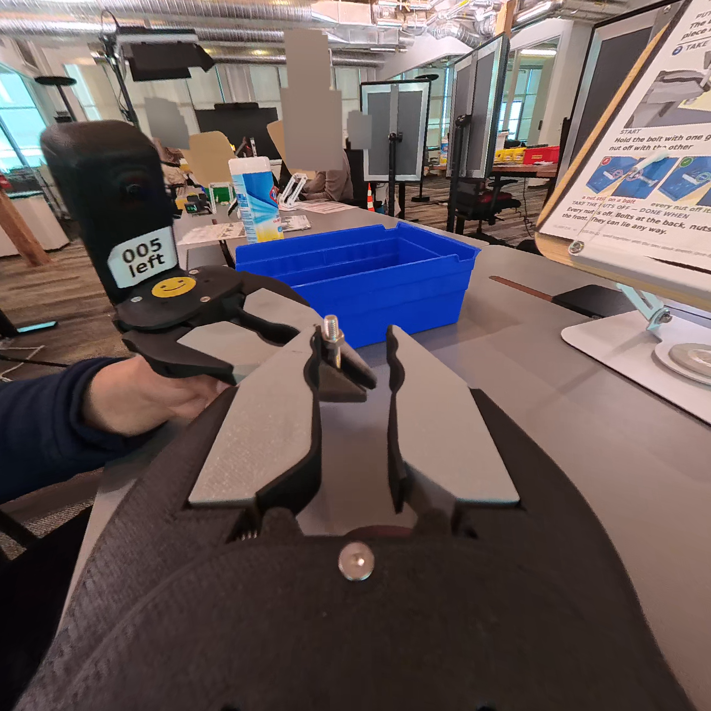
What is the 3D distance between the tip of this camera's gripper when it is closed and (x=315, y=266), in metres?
0.38

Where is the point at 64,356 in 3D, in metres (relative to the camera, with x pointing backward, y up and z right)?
(-1.952, -0.006, -1.903)

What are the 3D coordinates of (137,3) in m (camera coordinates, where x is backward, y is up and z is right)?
(-3.961, 4.674, -2.899)

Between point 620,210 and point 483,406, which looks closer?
point 483,406

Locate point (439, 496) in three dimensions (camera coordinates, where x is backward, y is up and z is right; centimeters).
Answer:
(-6.5, -3.1, 1.8)

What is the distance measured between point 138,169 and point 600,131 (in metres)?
0.41

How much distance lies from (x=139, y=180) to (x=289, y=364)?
13.5cm

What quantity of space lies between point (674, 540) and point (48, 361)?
2582mm

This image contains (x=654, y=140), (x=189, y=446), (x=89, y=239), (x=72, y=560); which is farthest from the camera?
(x=72, y=560)

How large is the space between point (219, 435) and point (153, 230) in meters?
0.16

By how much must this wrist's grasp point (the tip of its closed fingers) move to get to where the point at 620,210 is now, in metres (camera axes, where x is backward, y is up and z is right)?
(-0.117, 0.117, 0.240)

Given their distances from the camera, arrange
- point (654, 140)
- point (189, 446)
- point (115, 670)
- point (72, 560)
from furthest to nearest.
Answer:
1. point (72, 560)
2. point (654, 140)
3. point (189, 446)
4. point (115, 670)

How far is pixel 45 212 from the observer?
13.646 ft

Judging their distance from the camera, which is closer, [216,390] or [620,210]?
[216,390]

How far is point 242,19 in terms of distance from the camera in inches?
176.66

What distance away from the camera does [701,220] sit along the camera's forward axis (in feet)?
0.74

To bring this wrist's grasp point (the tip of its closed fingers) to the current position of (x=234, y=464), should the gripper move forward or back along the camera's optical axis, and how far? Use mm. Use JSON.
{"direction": "back", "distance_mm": 83}

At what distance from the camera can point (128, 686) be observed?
1.48 inches

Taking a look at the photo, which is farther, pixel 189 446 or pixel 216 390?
pixel 216 390

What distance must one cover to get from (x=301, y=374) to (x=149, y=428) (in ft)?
0.80

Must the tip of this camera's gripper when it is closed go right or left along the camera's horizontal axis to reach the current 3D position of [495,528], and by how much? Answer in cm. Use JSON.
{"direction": "right", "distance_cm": 2.8}

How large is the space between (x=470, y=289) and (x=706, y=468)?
35.7 centimetres

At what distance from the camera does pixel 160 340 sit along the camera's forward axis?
0.516 feet

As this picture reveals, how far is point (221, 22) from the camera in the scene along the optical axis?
14.614 ft

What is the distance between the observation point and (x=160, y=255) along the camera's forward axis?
0.19 metres

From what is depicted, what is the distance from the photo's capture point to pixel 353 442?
0.26 metres

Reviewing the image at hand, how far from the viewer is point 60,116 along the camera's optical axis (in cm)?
444.8
